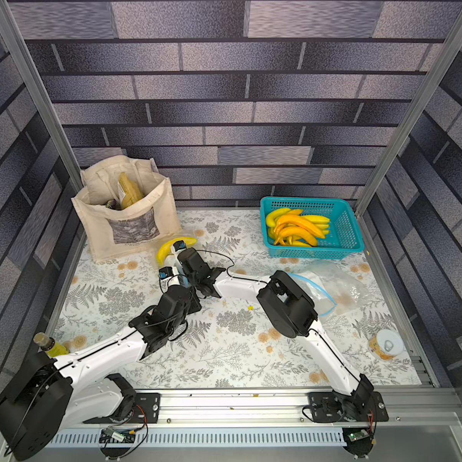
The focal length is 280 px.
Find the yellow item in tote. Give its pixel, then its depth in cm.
(133, 193), 95.6 cm
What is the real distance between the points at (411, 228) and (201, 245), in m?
0.740
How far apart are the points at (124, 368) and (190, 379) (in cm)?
19.9
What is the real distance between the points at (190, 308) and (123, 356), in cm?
24.8
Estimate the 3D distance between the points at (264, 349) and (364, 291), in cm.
41.9
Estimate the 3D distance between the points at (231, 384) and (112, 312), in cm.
44.5
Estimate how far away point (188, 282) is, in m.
0.863
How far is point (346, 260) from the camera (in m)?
1.070
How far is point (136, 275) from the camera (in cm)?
102.6
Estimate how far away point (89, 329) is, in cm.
89.6
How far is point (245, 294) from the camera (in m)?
0.688
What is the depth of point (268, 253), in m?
1.063
